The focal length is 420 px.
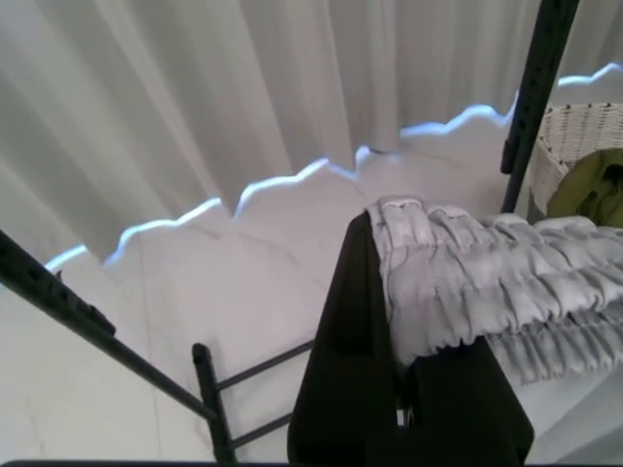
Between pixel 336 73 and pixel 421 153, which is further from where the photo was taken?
pixel 421 153

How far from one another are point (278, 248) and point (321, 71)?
1.697 feet

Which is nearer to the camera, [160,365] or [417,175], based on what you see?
[160,365]

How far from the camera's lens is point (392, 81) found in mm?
1190

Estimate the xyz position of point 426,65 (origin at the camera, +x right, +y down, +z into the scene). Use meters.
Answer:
(0.355, -0.515, 1.250)

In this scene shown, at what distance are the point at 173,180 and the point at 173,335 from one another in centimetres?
46.0

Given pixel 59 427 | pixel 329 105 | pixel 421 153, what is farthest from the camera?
pixel 421 153

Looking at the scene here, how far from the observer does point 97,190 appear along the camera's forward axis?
1.262 metres

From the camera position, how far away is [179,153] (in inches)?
48.98

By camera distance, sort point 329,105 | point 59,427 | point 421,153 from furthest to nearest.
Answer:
point 421,153 → point 329,105 → point 59,427

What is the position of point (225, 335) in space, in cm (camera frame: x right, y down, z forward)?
(-22.0, 26.6, 111.4)

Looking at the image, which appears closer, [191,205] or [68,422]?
[68,422]

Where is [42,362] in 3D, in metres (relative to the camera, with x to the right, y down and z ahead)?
(-0.707, 0.342, 1.160)

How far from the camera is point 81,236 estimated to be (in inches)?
49.67

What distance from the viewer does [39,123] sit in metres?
1.072

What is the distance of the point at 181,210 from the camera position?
1.381m

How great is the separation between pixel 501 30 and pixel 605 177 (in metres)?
0.832

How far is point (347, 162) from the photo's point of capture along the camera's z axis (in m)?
1.378

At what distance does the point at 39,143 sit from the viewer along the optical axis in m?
1.095

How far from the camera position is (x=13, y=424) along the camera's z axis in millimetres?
1069

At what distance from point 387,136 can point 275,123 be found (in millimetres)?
368

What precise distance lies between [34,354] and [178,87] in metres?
0.812

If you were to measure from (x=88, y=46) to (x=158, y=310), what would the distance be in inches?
26.62
